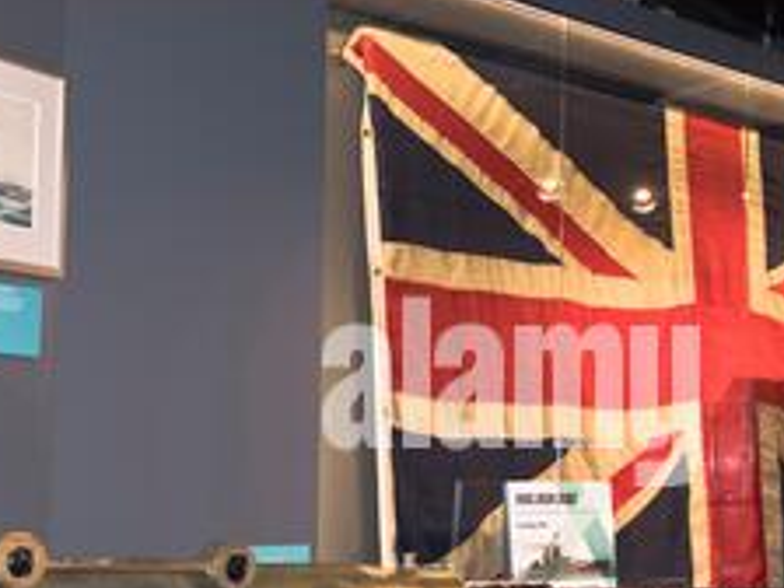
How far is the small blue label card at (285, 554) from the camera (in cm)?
298.2
